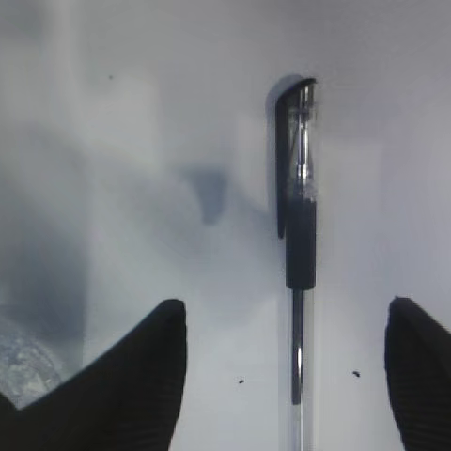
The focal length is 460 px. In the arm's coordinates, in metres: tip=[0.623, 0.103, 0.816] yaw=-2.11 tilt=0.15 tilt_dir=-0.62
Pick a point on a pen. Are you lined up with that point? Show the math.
Pen: at (299, 244)
Where the gripper would land: (284, 279)
Gap right in the picture ≈ 0.005 m
Gap up in the picture ≈ 0.013 m
Picture right, in the arm's axes = (cos(yaw), sin(yaw)) = (cos(-2.11), sin(-2.11)) = (-0.513, -0.858)
Picture up, in the arm's axes = (-sin(yaw), cos(yaw)) = (0.858, -0.513)
Move = gap right · picture right + gap up · picture up = 0.005 · (-0.513, -0.858) + 0.013 · (0.858, -0.513) = (0.009, -0.011) m
Goal = tip + move = (0.623, 0.103) + (0.009, -0.011) = (0.632, 0.092) m
Distance to move = √(0.009² + (-0.011)²) = 0.014 m
Lined up (within 0.02 m)? 0.014 < 0.02, so yes
